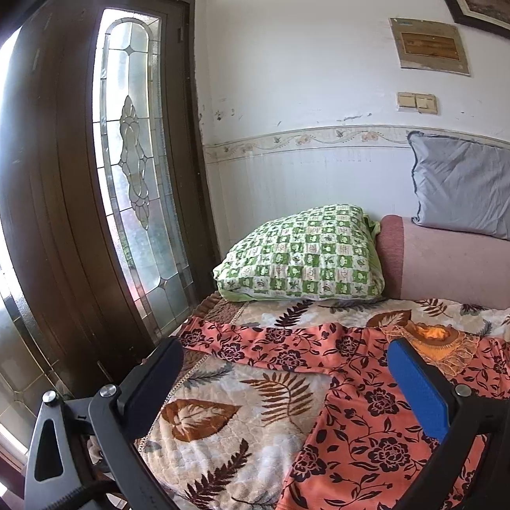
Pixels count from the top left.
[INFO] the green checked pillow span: 55cm
